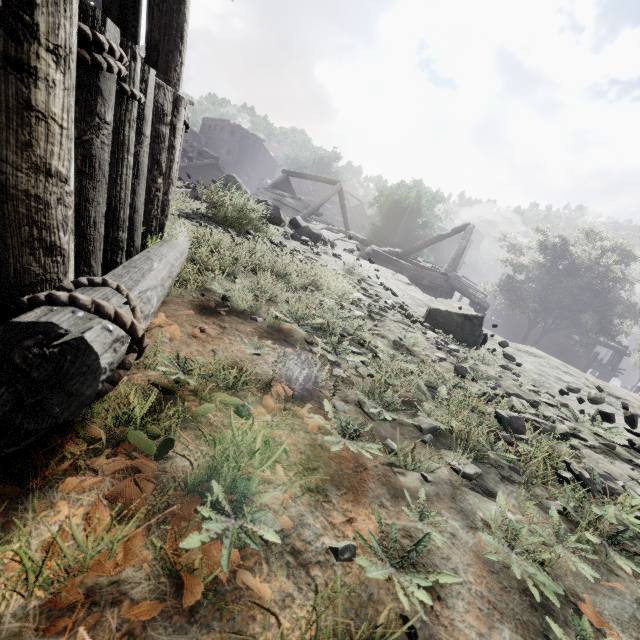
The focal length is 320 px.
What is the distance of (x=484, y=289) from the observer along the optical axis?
90.4ft

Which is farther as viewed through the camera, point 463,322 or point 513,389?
point 463,322

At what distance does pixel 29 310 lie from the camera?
0.71 metres

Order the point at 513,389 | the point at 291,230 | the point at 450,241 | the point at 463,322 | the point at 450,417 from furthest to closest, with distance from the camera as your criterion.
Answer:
the point at 450,241
the point at 291,230
the point at 463,322
the point at 513,389
the point at 450,417

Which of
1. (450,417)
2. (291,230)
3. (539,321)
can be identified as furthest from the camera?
(539,321)

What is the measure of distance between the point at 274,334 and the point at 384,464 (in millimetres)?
1000

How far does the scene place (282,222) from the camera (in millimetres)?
7102

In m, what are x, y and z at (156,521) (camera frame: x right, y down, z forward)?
(-0.38, 0.46, 0.73)

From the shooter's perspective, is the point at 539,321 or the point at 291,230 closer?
the point at 291,230

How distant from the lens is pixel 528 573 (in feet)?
2.96

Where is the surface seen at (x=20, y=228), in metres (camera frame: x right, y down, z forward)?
(-0.82, -0.25, 0.88)

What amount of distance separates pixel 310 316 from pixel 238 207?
361 cm

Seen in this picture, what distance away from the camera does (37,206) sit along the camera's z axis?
0.89 m

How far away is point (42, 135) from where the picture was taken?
0.85 m

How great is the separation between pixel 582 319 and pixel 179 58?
3156 cm

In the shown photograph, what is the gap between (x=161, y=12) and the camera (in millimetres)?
2625

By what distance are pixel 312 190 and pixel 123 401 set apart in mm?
46278

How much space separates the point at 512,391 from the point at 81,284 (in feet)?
9.23

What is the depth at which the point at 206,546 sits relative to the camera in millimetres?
715

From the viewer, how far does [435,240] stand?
19594 mm

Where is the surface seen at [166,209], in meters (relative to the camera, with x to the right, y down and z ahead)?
(-1.09, -0.79, 2.28)

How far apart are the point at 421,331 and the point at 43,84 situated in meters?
2.93

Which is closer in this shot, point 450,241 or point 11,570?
point 11,570
